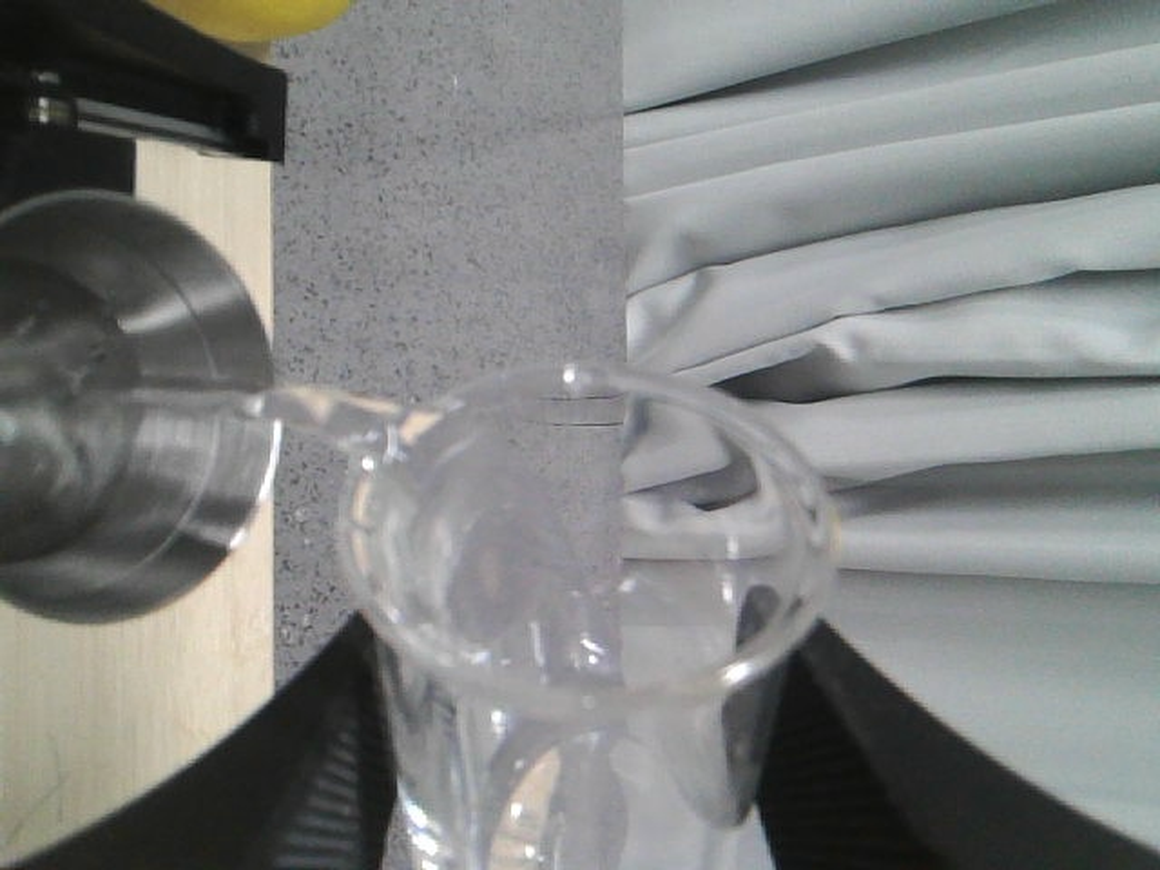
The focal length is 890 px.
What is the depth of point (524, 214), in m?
0.456
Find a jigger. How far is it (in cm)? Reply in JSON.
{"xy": [127, 497], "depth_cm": 11.2}
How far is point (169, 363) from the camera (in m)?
0.110
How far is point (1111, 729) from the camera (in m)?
0.480
